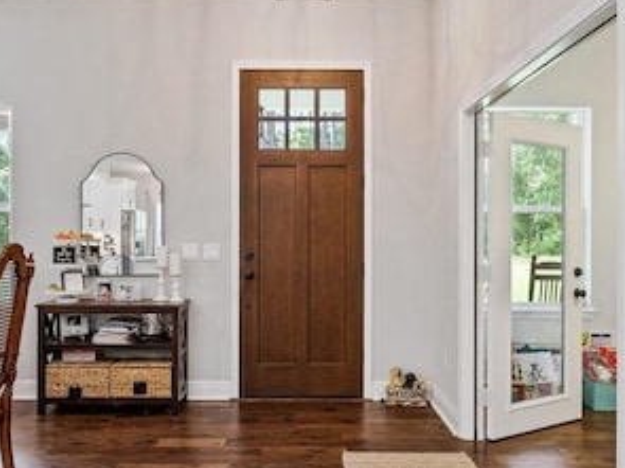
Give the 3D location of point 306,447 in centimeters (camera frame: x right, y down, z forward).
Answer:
(-4, 119, 410)

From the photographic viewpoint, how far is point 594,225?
5392 millimetres

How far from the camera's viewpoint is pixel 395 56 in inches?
211

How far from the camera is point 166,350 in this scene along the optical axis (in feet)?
17.0

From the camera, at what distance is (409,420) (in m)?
4.74

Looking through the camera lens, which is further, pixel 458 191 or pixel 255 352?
pixel 255 352

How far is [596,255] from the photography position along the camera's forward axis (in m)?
5.42

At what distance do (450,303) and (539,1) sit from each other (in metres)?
2.26

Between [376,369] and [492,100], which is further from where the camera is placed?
[376,369]

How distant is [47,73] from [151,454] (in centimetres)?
292

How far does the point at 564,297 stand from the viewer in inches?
181

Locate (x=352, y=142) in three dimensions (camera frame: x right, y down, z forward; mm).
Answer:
(292, -667, 5365)

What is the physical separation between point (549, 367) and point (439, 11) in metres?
2.48

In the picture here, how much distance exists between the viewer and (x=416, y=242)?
5.36 meters

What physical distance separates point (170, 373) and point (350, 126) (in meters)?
2.16

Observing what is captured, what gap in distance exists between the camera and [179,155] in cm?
534

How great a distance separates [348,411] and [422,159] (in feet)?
6.12

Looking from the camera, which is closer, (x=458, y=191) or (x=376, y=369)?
(x=458, y=191)

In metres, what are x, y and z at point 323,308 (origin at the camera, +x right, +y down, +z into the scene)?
(0.08, 0.54, 5.37)

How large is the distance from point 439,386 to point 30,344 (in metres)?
2.92

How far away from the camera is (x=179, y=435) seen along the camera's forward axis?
4385 millimetres
